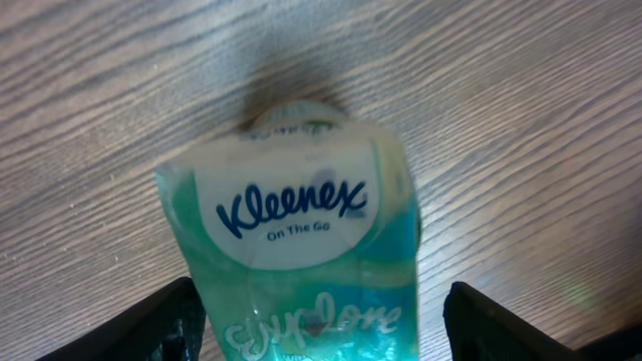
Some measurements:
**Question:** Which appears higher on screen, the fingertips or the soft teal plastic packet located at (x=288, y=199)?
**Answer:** the soft teal plastic packet located at (x=288, y=199)

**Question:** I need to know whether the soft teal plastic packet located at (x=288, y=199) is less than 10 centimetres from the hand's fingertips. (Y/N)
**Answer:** Y

